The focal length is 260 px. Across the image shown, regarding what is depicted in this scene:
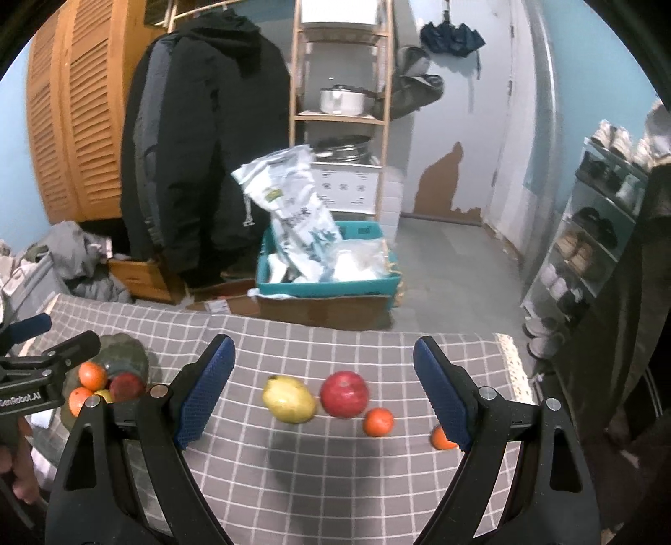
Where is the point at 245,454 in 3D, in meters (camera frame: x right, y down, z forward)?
(-0.111, 0.257, 0.284)

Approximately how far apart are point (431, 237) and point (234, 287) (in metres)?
1.192

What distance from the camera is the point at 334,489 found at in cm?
25.3

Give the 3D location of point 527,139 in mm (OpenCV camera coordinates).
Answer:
(1273, -829, 1087)

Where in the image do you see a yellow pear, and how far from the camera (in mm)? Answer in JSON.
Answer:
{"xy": [288, 398], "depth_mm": 307}

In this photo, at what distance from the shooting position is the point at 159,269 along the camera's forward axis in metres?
0.843

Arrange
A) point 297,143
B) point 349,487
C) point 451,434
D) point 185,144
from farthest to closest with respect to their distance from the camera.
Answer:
point 297,143 → point 185,144 → point 349,487 → point 451,434

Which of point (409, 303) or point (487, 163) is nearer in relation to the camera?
point (409, 303)

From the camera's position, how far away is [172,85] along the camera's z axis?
17.22 inches

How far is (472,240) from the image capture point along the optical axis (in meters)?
1.516

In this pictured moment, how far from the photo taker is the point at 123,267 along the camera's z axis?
85.3 cm

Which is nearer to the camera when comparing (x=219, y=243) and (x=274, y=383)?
(x=274, y=383)

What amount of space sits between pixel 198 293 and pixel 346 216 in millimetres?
604

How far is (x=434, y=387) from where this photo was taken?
0.085 metres

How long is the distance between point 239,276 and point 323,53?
960 millimetres

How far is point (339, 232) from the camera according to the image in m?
0.806

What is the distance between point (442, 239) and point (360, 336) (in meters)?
1.293

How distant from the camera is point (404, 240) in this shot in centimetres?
146.3

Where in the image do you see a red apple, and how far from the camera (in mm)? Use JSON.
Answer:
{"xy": [345, 394], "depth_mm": 321}
